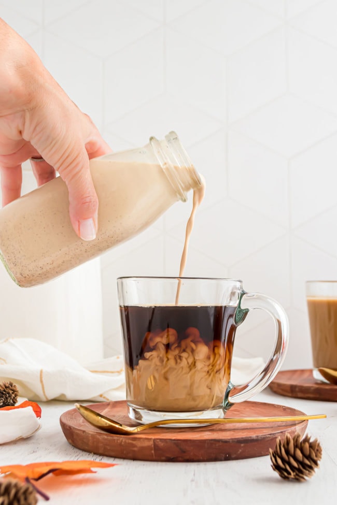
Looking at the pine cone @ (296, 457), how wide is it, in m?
0.030 m
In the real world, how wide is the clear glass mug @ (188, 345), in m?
0.119 m
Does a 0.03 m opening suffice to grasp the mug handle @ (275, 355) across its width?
No
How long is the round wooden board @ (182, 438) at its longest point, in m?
0.152 m
